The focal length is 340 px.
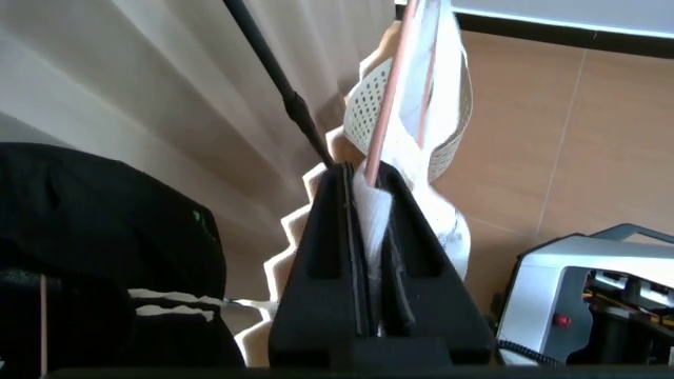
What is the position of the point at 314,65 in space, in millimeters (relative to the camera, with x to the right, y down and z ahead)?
(-61, -388, 1060)

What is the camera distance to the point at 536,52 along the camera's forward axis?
4.423ft

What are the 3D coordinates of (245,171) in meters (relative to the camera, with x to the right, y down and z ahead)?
(-0.237, -0.050, 0.917)

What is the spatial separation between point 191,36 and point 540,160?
1173 mm

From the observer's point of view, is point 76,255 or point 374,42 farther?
point 374,42

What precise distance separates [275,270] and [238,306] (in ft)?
0.651

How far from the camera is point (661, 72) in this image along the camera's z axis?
1.194 m

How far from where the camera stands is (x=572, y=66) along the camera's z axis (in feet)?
4.240

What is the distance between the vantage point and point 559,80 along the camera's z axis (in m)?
1.286

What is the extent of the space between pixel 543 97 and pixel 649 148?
1.216ft

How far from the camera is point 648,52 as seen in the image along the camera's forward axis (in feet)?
3.892

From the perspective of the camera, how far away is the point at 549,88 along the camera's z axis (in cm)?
128.5

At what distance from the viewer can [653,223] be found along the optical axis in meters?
1.040

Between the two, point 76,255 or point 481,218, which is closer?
point 76,255

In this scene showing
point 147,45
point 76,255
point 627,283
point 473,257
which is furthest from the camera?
point 473,257

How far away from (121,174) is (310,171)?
846mm

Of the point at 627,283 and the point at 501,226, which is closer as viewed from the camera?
the point at 627,283

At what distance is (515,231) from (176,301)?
1.096m

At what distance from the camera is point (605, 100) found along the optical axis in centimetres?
121.7

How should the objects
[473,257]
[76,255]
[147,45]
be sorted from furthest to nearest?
[473,257] → [147,45] → [76,255]

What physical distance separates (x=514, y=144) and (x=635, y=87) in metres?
0.464

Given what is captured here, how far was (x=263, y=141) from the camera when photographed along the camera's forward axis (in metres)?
0.951

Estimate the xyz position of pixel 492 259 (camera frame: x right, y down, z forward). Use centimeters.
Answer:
(53.3, 23.6, 113.6)
